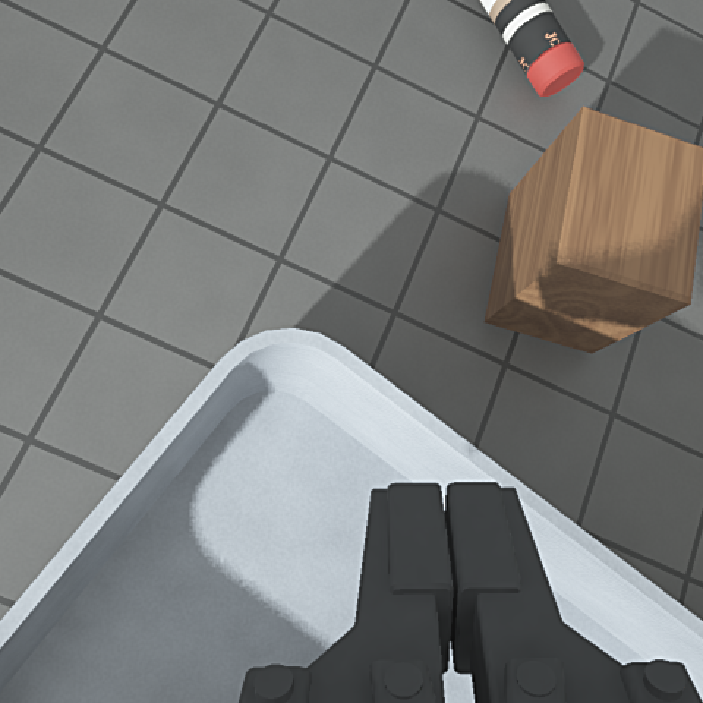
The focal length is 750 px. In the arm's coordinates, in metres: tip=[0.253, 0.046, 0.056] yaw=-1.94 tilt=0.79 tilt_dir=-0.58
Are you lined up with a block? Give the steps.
Block: at (599, 235)
Spot straight below the gripper: (357, 530)
Offset right in the picture ~ 0.050 m
Offset up in the picture ~ 0.068 m
Picture right, in the arm's axes = (cos(yaw), sin(yaw)) = (cos(-1.94), sin(-1.94)) = (-0.361, -0.933)
Picture up, in the arm's axes = (-sin(yaw), cos(yaw)) = (0.933, -0.361)
Move = offset right * picture right + offset up * picture up = 0.050 * (-0.361, -0.933) + 0.068 * (0.933, -0.361) = (0.045, -0.071) m
New position = tip + move = (0.253, 0.046) + (0.045, -0.071) = (0.298, -0.025) m
Distance to move = sqrt(0.045**2 + (-0.071)**2) = 0.084 m
Lined up (within 0.02 m)? 0.084 >= 0.02, so no
